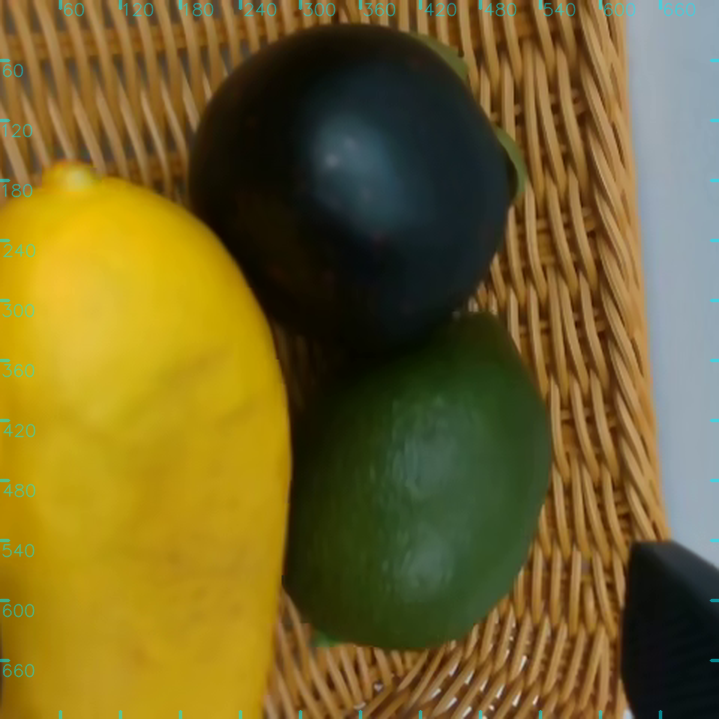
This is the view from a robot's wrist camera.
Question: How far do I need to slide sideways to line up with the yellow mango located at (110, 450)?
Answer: 2.7 centimetres left

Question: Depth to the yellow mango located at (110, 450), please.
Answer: around 13.1 centimetres

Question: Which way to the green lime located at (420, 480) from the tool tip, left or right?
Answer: right

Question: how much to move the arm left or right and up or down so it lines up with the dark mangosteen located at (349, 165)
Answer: 0.9 centimetres right / 4.7 centimetres up

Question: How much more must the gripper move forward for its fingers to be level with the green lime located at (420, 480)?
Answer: around 5.4 centimetres

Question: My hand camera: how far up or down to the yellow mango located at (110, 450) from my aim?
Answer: 1.2 centimetres up

